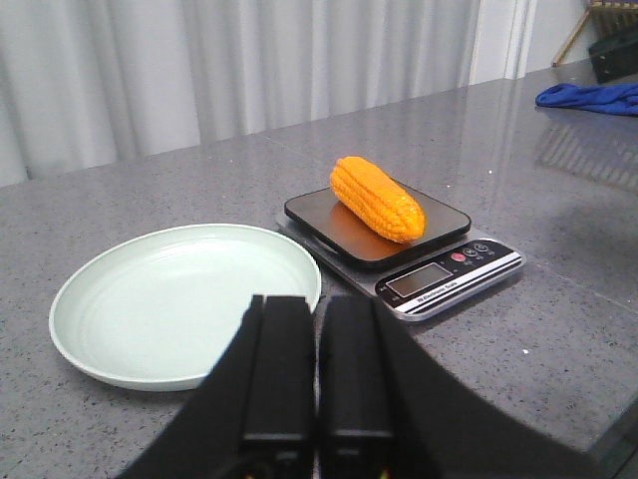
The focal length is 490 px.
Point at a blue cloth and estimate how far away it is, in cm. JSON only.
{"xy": [614, 99], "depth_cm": 93.2}
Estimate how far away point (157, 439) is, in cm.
6.8
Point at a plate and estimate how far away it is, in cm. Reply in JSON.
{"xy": [145, 318], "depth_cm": 37.9}
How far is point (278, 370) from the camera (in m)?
0.09
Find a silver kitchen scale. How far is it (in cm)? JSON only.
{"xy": [422, 276], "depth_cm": 40.1}
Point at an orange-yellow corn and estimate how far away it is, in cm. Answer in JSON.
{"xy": [360, 184], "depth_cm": 45.0}
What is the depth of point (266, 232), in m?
0.46
